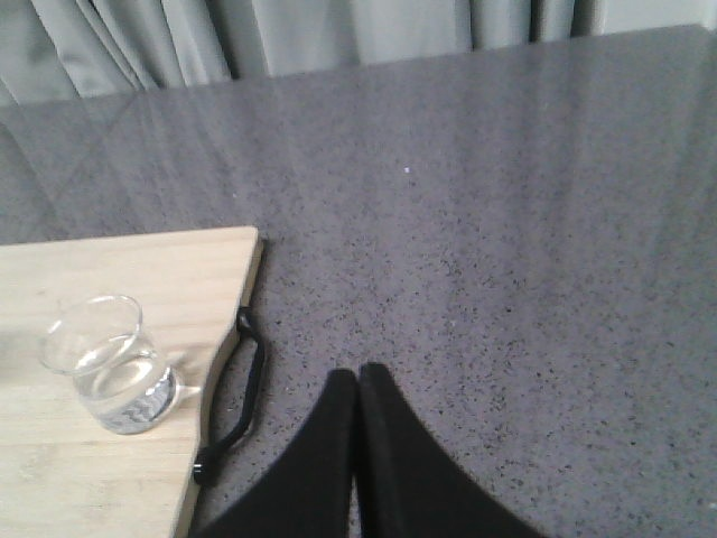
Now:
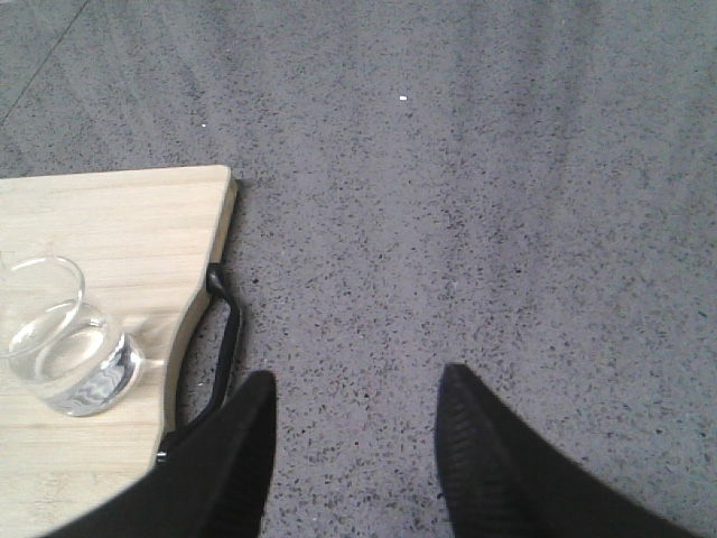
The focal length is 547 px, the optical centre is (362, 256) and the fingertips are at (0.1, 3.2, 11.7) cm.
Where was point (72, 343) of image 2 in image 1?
[124, 370]
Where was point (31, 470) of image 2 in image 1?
[85, 479]
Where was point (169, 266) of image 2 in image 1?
[205, 309]
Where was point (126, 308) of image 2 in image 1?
[168, 344]
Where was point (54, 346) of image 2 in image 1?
[110, 372]
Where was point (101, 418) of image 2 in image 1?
[145, 435]
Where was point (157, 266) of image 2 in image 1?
[194, 309]
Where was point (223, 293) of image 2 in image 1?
[251, 332]
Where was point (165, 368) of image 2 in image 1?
[201, 393]
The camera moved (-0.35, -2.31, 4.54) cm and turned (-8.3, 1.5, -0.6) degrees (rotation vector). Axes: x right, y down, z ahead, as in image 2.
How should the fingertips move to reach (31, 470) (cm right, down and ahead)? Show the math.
Same point in image 1: (85, 479)
Lens distortion: small
Without the rotation = (85, 479) rotated by (8.3, -1.5, 0.6) degrees = (78, 391)
Parallax in y = 391 - 470 = -79 px
Pixels from centre = 391 - 256 = 135 px
Depth = (focal length · move down - pixels from centre · move ahead) / parallax = (547 · (-2.31) - 135 · 4.54) / (-79) = (-1263.57 - 612.9) / (-79) = -1876.47 / (-79) = 23.8 cm
Right of the camera ≈ -14.3 cm
Down from the camera ≈ 9.1 cm
From the fingertips = (right, down, depth) - fingertips = (-14.3, 9.1, 23.8) - (0.1, 3.2, 11.7) = (-14.4, 5.9, 12.1) cm
Is that point where the fingertips would close? no
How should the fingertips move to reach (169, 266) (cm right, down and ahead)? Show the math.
Same point in image 1: (205, 309)
Lens distortion: small
Without the rotation = (205, 309) rotated by (8.3, -1.5, 0.6) degrees = (190, 228)
Parallax in y = 228 - 266 = -38 px
Pixels from centre = 228 - 256 = -28 px
Depth = (focal length · move down - pixels from centre · move ahead) / parallax = (547 · (-2.31) - (-28) · 4.54) / (-38) = (-1263.57 - (-127.12)) / (-38) = -1136.45 / (-38) = 29.9 cm
Right of the camera = (x - centre x) · depth / focal length = (169 - 362) · 29.9 / 547 = -10.5 cm
Down from the camera = (y - centre y) · depth / focal length = (266 - 256) · 29.9 / 547 = 0.5 cm
From the fingertips = (right, down, depth) - fingertips = (-10.5, 0.5, 29.9) - (0.1, 3.2, 11.7) = (-10.6, -2.7, 18.2) cm
Is that point where the fingertips would close? no
